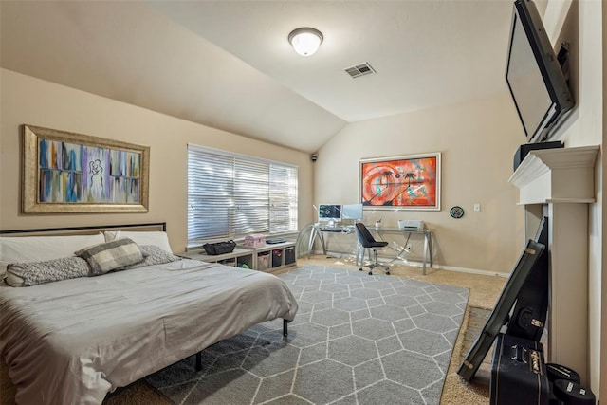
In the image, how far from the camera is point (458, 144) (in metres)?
4.77

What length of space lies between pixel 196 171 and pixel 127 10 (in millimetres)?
2087

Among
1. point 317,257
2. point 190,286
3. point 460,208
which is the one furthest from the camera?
point 317,257

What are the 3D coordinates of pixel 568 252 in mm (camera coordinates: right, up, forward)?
(1337, -254, 1383)

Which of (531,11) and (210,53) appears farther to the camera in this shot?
(210,53)

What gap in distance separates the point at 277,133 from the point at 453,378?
446 centimetres

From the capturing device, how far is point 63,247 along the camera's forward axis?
255 cm

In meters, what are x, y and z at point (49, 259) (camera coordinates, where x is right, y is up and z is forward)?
(-2.23, -0.50, 2.41)

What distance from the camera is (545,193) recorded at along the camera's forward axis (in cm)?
153

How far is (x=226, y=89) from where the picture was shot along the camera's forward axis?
3799mm

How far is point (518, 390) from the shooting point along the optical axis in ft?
4.31

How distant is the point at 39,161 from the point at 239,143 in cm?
263

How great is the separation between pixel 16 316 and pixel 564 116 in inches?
137

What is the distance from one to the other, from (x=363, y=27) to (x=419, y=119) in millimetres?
2910

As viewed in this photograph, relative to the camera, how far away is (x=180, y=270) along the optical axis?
2607 millimetres

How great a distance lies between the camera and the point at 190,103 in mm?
3742

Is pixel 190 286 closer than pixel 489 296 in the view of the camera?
Yes

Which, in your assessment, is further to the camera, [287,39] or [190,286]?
[287,39]

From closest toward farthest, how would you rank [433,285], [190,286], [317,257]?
1. [190,286]
2. [433,285]
3. [317,257]

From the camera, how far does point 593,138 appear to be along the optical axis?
4.09 ft

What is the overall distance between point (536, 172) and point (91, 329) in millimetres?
2673

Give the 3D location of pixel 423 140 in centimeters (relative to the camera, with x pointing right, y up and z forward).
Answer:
(223, 115, 509)

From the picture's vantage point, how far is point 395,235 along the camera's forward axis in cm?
538
